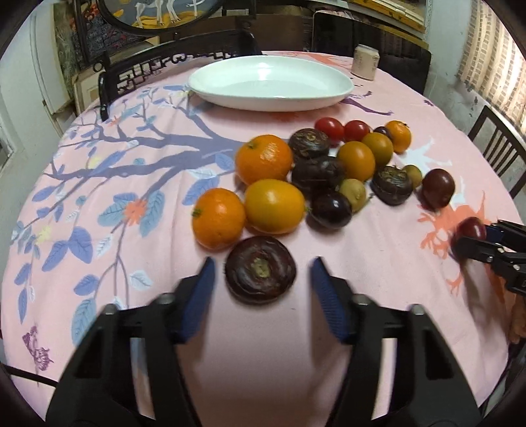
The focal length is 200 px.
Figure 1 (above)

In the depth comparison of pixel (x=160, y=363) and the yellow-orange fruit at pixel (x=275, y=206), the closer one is pixel (x=160, y=363).
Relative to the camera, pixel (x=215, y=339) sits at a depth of 9.6 centimeters.
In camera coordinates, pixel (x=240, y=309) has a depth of 10.8 centimeters.
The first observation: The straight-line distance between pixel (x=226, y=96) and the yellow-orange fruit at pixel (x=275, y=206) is 14.6 centimeters.
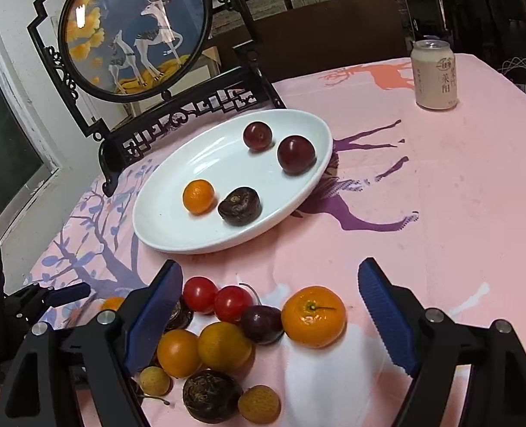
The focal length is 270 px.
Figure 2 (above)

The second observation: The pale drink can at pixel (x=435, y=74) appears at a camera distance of 24.8 centimeters.
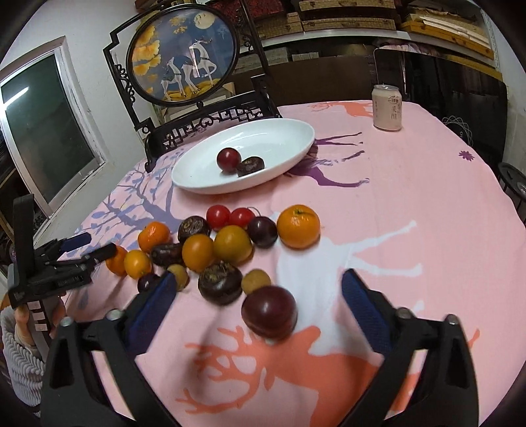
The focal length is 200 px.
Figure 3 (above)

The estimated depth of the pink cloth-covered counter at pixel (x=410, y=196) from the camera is 18.8 centimeters.
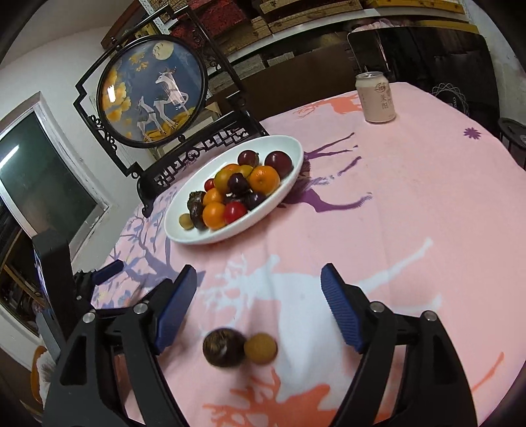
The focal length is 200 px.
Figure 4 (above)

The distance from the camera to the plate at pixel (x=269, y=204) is 22.1 centimeters.
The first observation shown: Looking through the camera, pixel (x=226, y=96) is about 19.2 centimeters away.
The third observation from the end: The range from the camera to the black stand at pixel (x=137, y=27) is 34.8 centimeters.
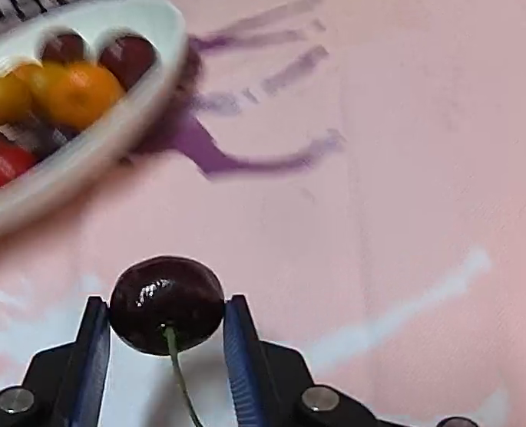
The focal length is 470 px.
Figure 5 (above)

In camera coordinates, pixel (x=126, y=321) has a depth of 11.7 centimeters.
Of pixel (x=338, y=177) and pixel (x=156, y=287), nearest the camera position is pixel (x=156, y=287).
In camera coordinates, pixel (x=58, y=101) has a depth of 22.6 centimeters.
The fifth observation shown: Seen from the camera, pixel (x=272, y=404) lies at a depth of 8.0 centimeters.
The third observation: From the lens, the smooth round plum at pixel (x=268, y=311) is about 11.8 centimeters away.
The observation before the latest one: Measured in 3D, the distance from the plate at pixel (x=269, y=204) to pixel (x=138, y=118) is 43.8 centimeters.
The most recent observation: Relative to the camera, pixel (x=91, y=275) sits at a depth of 19.3 centimeters.
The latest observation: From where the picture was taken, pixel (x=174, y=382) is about 15.3 centimeters away.
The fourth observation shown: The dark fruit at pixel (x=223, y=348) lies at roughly 13.4 centimeters from the camera.
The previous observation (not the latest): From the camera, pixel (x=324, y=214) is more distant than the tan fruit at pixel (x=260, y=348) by 8.9 centimeters.
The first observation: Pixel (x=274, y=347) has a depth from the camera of 9.5 centimeters.
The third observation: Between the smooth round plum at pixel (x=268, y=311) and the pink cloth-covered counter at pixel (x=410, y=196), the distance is 20.1 centimeters.
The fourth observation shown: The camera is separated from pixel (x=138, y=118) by 40.6 centimeters.
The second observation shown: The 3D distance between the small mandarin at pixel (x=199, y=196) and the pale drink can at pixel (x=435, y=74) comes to 32.6 centimeters.
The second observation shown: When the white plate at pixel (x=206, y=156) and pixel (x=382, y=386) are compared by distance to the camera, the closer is pixel (x=382, y=386).
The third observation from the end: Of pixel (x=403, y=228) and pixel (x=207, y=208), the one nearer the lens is pixel (x=403, y=228).
